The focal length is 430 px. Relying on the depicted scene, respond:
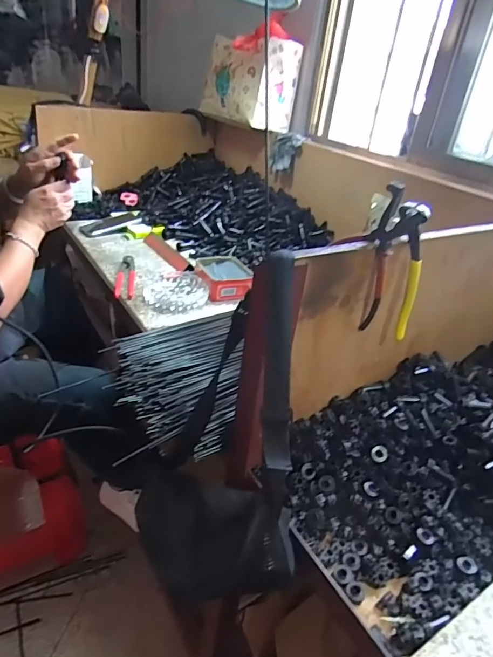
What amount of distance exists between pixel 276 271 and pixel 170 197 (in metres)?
1.191

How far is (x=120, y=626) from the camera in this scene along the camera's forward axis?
1085mm

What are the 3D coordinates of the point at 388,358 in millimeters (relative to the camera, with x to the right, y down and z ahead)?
(203, 43, 618)

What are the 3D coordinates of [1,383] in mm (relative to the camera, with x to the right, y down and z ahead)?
(-467, 104, 827)

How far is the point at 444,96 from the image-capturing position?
3.323 ft

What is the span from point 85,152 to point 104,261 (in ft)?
2.046

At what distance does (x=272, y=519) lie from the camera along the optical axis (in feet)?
1.406

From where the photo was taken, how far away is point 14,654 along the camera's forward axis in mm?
1034

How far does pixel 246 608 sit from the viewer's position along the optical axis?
3.248ft

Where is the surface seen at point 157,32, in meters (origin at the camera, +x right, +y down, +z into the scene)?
(-0.452, -1.511, 2.211)

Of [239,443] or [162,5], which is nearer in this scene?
[239,443]

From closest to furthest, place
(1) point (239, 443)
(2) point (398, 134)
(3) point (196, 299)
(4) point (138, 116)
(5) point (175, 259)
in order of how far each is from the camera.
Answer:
(1) point (239, 443) → (3) point (196, 299) → (5) point (175, 259) → (2) point (398, 134) → (4) point (138, 116)

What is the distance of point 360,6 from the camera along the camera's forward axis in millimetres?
1288

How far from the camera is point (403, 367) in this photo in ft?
2.115

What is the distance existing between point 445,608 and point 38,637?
3.496ft

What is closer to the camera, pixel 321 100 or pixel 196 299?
pixel 196 299

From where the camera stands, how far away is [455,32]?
95.2 centimetres

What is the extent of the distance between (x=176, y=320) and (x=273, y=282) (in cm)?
48.7

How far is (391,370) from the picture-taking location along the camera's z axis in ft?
2.103

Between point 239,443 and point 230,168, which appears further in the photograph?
point 230,168

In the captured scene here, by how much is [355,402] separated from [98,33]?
134.7 cm

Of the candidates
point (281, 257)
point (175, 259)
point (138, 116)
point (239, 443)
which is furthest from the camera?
point (138, 116)

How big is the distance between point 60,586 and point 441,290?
3.937ft
